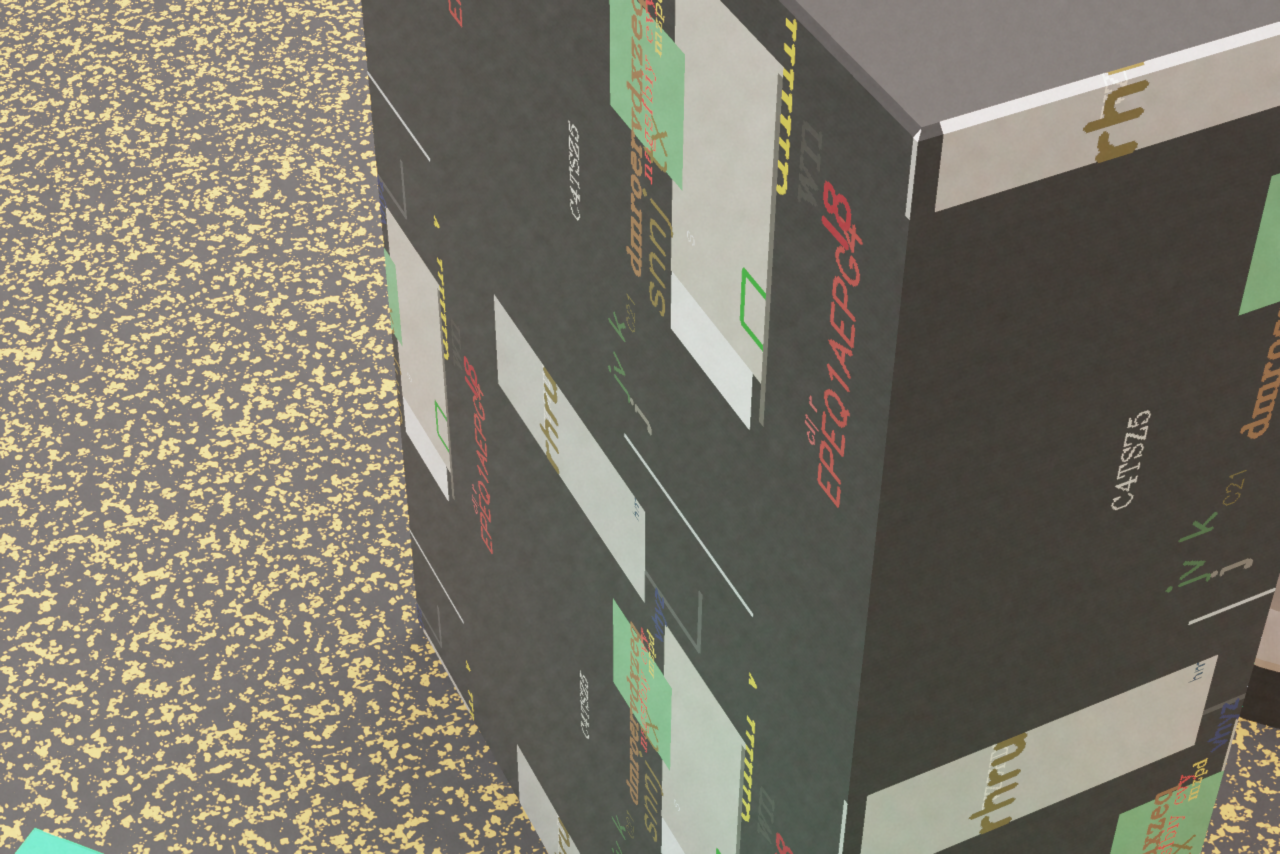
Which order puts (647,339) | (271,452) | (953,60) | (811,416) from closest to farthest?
(953,60) → (811,416) → (647,339) → (271,452)

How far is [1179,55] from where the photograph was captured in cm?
20.8

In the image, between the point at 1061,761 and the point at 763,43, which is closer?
the point at 763,43

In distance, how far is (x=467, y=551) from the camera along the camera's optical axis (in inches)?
15.34

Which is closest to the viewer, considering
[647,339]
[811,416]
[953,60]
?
[953,60]

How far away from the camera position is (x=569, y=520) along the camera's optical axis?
32.9 cm

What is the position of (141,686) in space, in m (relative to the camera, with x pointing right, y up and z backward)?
(-0.094, -0.049, -0.431)

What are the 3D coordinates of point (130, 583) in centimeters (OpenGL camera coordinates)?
(-10.1, -3.1, -45.0)

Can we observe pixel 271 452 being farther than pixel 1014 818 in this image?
Yes

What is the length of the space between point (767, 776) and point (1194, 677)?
2.13 inches

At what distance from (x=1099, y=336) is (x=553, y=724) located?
0.166 metres

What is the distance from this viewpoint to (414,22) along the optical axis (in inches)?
12.79

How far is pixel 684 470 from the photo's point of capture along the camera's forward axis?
0.913 feet

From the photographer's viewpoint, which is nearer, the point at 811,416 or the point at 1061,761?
the point at 811,416

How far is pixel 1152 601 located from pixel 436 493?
16.4cm

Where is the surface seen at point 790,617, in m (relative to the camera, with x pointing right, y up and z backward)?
(0.017, -0.022, -0.261)

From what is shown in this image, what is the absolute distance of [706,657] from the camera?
11.49 inches

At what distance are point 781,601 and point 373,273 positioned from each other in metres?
0.277

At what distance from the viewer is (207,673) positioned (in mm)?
433

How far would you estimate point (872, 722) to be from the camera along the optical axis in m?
0.254

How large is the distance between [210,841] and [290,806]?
0.015m

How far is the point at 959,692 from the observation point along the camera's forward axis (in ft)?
0.846

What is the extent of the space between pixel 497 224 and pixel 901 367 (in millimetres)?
113
